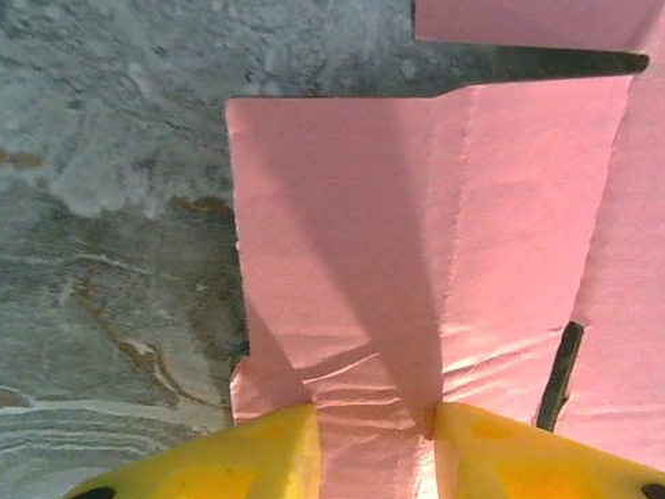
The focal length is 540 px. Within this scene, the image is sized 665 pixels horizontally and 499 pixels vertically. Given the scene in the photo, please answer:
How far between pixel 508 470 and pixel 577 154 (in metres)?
0.052

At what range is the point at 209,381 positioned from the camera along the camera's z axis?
91mm

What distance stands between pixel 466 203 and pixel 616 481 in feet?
0.140

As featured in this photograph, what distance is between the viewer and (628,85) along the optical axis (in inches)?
3.37

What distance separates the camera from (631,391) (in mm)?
108

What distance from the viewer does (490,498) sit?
0.061 metres

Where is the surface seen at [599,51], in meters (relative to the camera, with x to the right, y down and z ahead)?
(0.045, -0.034, 0.087)

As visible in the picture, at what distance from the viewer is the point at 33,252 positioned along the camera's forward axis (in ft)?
0.243

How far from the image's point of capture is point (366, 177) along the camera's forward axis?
79 millimetres

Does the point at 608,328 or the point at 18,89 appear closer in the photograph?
the point at 18,89

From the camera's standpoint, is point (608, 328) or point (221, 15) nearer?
point (221, 15)

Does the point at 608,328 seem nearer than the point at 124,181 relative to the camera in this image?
No

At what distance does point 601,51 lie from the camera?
0.285 feet

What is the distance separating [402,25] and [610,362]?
0.252 feet

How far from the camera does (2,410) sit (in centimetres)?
8.2

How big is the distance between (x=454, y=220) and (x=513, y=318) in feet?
0.079

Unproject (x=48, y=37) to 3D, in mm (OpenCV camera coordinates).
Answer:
(-33, -25, 64)

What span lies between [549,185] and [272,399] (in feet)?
0.192

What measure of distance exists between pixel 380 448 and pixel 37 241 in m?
0.065

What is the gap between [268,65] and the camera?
73 millimetres

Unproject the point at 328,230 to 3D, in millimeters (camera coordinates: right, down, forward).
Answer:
(-1, -3, 81)
